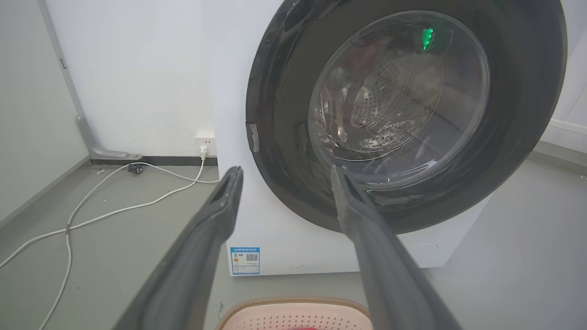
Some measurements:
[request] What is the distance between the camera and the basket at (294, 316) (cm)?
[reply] About 44.2 centimeters.
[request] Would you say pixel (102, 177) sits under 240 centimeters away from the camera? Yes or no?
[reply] yes
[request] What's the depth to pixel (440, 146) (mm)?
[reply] Looks like 434 millimeters.
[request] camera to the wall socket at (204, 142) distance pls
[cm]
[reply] The camera is 106.5 centimeters from the wall socket at (204, 142).
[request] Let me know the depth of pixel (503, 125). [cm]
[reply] Somewhere near 37.2 centimeters.
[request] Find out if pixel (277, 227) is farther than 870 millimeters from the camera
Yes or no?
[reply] no
